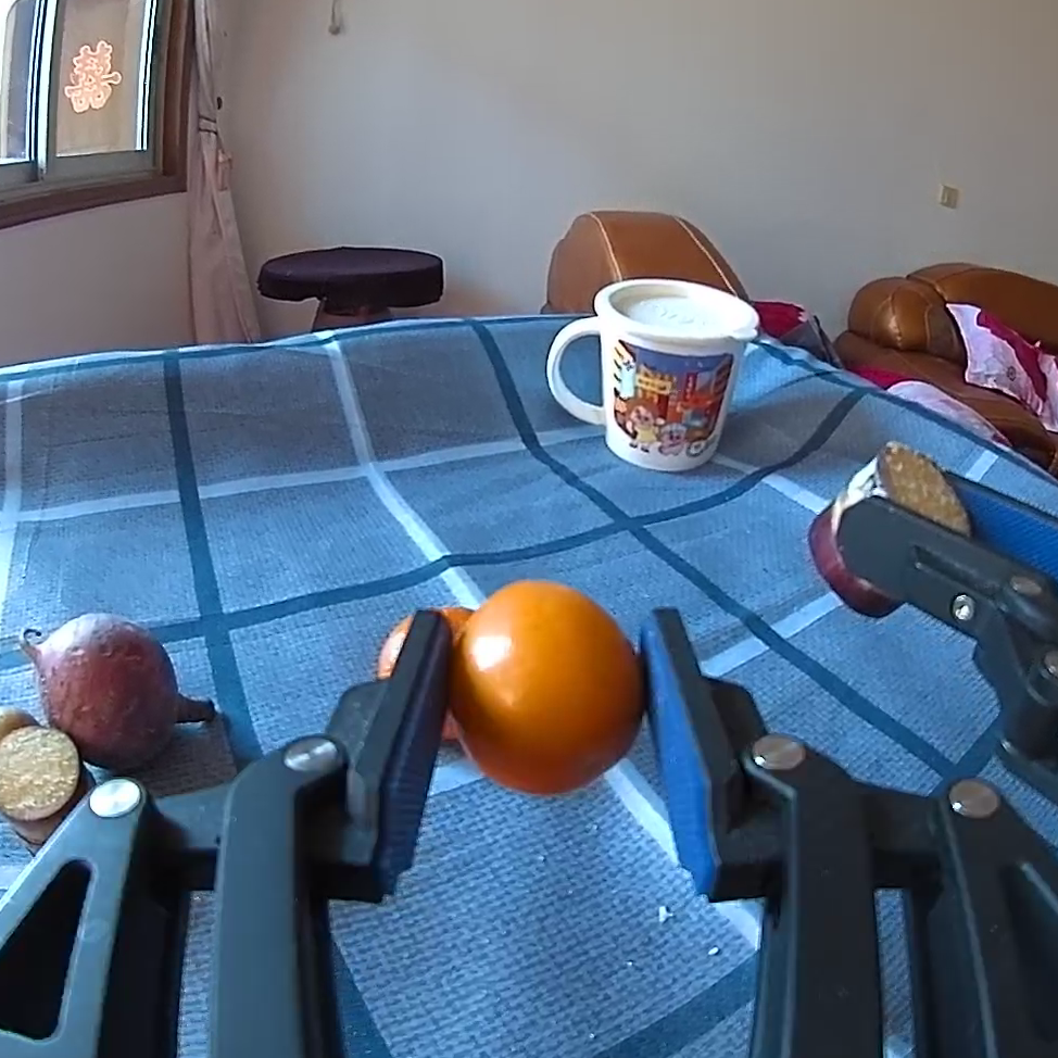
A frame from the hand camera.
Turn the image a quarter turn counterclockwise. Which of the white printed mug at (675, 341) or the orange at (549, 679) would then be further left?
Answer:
The white printed mug.
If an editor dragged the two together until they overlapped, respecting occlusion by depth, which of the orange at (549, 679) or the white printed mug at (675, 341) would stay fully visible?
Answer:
The orange.
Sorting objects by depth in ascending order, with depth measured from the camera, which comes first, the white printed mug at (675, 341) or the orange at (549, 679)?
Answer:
The orange.
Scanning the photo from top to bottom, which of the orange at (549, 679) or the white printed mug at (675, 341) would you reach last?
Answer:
The orange.
